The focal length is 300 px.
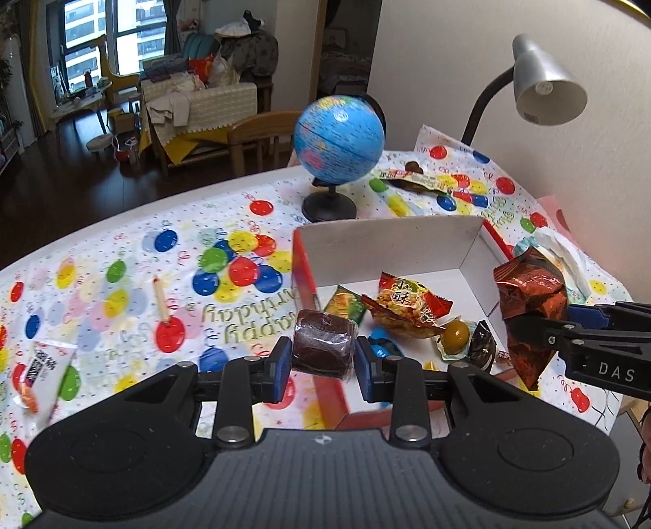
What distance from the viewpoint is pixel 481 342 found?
34.0cm

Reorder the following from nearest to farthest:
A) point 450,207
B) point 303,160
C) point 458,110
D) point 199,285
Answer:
point 199,285, point 303,160, point 450,207, point 458,110

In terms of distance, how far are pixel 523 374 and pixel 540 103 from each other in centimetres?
48.6

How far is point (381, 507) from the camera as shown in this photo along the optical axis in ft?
0.129

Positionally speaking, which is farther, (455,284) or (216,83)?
(216,83)

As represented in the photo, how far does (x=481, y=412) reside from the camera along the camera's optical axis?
0.204 ft

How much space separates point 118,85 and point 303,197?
4303mm

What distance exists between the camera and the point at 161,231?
465mm

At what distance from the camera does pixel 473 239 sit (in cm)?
42.3

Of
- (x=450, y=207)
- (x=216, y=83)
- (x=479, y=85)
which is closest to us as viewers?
(x=450, y=207)

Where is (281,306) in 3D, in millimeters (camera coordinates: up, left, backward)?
(-46, 53, -393)

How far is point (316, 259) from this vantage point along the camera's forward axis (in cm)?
38.0

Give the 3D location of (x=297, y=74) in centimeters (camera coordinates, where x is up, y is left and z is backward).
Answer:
(138.6, 17.7, -181.8)

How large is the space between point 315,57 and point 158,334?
2145 millimetres

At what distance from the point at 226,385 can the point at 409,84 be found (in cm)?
112.6

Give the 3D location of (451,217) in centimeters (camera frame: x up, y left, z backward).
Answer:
(7.4, -17.5, -38.4)

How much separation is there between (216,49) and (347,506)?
9.571 feet

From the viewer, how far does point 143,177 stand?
188.4 centimetres

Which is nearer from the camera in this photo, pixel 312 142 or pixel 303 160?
pixel 312 142

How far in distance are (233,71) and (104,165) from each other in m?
1.411

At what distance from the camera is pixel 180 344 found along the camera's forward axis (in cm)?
33.8

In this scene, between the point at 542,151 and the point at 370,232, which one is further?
the point at 542,151

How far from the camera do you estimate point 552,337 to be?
0.135 metres
